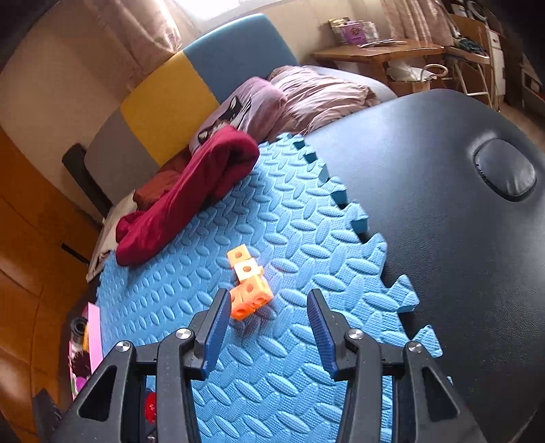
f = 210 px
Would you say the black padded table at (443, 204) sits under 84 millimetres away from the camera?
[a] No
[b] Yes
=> [a]
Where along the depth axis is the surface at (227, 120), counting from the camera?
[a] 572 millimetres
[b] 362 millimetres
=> [a]
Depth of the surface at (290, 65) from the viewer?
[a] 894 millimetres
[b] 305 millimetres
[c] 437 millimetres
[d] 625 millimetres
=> [d]
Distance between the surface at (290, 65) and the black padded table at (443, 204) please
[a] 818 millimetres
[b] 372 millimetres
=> [a]
